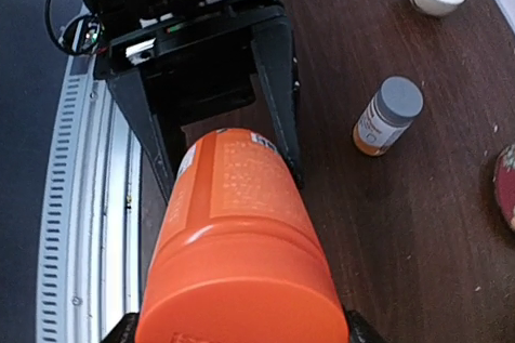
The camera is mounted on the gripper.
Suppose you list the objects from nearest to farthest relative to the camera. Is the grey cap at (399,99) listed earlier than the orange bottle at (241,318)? No
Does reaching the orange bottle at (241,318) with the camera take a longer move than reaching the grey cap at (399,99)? No
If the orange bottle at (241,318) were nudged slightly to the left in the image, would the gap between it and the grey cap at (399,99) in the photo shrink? No
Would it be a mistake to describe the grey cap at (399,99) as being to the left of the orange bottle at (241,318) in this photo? Yes
